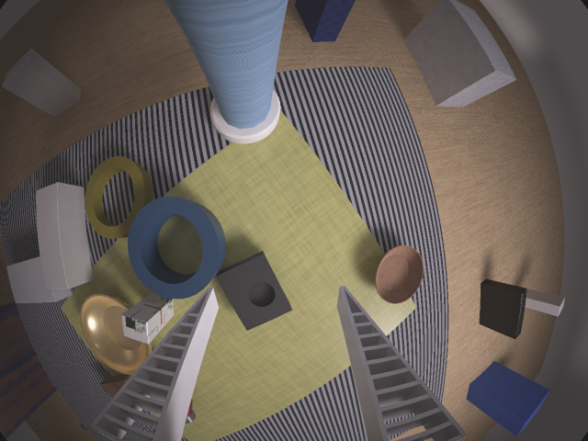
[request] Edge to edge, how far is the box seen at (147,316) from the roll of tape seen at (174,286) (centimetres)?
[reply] 1.8
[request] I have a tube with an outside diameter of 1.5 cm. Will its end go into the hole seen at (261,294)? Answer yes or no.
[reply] yes
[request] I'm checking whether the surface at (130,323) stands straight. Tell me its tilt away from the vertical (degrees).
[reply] 89
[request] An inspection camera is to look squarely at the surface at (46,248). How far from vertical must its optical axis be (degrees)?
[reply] 0
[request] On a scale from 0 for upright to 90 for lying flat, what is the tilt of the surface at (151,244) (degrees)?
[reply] 0
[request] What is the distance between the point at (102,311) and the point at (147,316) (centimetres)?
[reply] 14.7
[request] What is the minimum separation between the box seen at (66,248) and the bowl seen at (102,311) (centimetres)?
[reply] 2.0
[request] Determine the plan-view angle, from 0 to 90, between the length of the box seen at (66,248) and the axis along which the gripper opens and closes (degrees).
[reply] 84
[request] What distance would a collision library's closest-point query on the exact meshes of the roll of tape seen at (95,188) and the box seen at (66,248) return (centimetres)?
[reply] 2.4
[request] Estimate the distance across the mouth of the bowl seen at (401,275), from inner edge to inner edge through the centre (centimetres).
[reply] 8.1
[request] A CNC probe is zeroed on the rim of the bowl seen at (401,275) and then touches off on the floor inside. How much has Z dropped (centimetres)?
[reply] 1.8
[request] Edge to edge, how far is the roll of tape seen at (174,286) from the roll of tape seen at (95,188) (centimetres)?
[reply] 0.6
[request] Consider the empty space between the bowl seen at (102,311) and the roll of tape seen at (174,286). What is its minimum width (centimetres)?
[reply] 5.6
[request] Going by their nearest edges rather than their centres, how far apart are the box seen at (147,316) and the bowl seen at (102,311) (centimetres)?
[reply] 0.9
